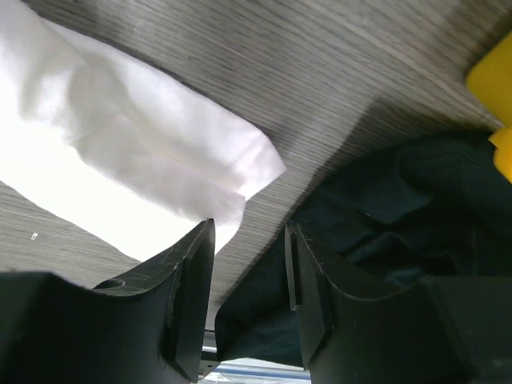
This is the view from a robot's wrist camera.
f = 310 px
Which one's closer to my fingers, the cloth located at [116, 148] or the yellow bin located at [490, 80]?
cloth
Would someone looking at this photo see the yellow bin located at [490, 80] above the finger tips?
yes
